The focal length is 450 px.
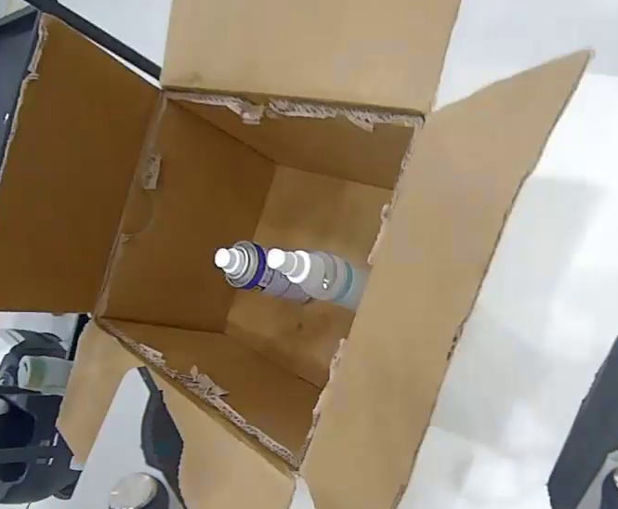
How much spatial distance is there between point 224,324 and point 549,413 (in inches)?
15.61

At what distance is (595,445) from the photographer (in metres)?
0.071

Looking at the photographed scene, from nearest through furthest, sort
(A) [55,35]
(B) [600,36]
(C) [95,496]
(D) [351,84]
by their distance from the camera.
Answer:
1. (C) [95,496]
2. (D) [351,84]
3. (A) [55,35]
4. (B) [600,36]

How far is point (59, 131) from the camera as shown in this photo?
431 mm

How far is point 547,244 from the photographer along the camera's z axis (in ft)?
1.128

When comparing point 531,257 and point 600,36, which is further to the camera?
point 600,36

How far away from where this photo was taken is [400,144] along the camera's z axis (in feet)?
1.046

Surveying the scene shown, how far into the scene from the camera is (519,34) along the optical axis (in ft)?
3.585

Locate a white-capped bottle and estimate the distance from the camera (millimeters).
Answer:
(315,276), 384 millimeters

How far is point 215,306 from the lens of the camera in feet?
1.859

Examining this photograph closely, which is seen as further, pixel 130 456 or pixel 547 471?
pixel 547 471

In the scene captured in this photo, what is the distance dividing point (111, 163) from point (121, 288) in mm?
123

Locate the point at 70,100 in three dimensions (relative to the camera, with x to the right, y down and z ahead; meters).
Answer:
(-0.198, -0.126, 0.429)

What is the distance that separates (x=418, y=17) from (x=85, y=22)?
0.770 meters

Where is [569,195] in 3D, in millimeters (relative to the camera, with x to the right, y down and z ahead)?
(209, -49, 341)

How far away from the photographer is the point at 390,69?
28.3cm

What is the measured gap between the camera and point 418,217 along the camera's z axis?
243mm

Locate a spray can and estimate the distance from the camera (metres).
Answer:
(242,265), 0.420 metres

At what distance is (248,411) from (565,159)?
330 mm
